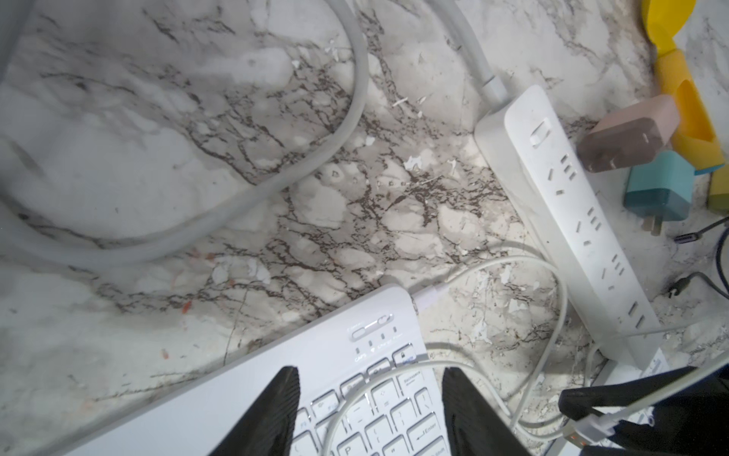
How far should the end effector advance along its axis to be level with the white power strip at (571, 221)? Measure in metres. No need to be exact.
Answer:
0.09 metres.
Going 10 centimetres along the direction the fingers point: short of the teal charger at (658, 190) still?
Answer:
yes
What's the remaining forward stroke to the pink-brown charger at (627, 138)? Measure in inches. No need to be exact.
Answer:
The pink-brown charger at (627, 138) is 5 inches ahead.
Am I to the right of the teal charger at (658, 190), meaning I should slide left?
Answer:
no
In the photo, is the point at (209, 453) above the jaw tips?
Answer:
No.
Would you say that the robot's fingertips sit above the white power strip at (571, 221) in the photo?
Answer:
No.
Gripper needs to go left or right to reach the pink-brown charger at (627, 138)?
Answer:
Hmm, right.
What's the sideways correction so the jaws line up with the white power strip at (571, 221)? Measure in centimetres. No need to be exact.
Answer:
Roughly 13 centimetres to the right for the white power strip at (571, 221).
